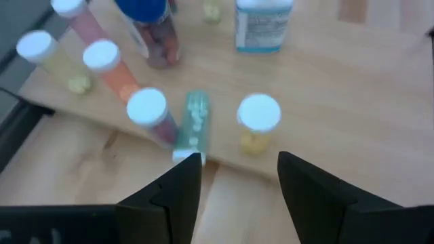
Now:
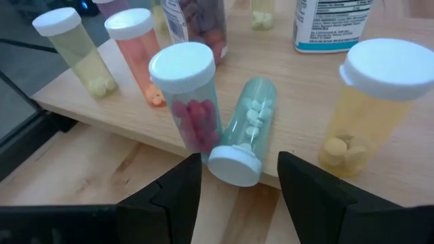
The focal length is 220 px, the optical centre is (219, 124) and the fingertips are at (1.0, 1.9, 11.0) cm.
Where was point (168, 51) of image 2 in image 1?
[136, 98]
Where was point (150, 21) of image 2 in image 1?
[117, 56]
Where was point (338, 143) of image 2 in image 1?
[247, 138]
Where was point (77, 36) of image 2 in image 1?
[57, 57]
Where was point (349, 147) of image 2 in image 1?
[253, 139]
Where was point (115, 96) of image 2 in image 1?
[92, 92]
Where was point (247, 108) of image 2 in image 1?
[191, 111]
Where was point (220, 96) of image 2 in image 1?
[176, 94]
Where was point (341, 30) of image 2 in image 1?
[266, 41]
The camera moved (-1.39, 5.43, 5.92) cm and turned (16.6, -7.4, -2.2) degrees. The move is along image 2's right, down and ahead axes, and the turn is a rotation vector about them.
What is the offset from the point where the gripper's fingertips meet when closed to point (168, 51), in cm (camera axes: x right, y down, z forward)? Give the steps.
Match in image 1: (136, 98)
Lens distortion: small
With the camera's turn undone = (136, 98) rotated by (-16.6, 7.4, 2.2) degrees = (167, 160)
Disparity in y = 160 - 51 = 109 px
Pixels from centre = 160 - 124 = 36 px
Depth = (focal length * move down - pixels from centre * move ahead) / disparity = (220 * 5.43 - 36 * 5.92) / 109 = (1194.6 - 213.12) / 109 = 981.48 / 109 = 9.0 cm
Right of the camera = (x - centre x) * depth / focal length = (168 - 219) * 9.0 / 220 = -2.1 cm
Down from the camera = (y - centre y) * depth / focal length = (51 - 124) * 9.0 / 220 = -3.0 cm
Offset = (right, down, depth) - fingertips = (-2.1, -3.0, 9.0) - (1.0, 1.9, 11.0) = (-3.1, -4.9, -2.0) cm
Would the fingertips close on that exact spot? no
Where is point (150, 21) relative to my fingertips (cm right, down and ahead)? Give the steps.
Match in image 1: (117, 56)
Lens distortion: small
With the camera's turn undone = (117, 56) rotated by (-16.6, 7.4, 2.2) degrees = (155, 120)
Disparity in y = 120 - 21 = 99 px
Pixels from centre = 120 - 124 = -4 px
Depth = (focal length * move down - pixels from centre * move ahead) / disparity = (220 * 5.43 - (-4) * 5.92) / 99 = (1194.6 - (-23.68)) / 99 = 1218.28 / 99 = 12.3 cm
Right of the camera = (x - centre x) * depth / focal length = (150 - 219) * 12.3 / 220 = -3.9 cm
Down from the camera = (y - centre y) * depth / focal length = (21 - 124) * 12.3 / 220 = -5.8 cm
Offset = (right, down, depth) - fingertips = (-3.9, -5.8, 12.3) - (1.0, 1.9, 11.0) = (-4.9, -7.7, 1.3) cm
Would the fingertips close on that exact spot? no
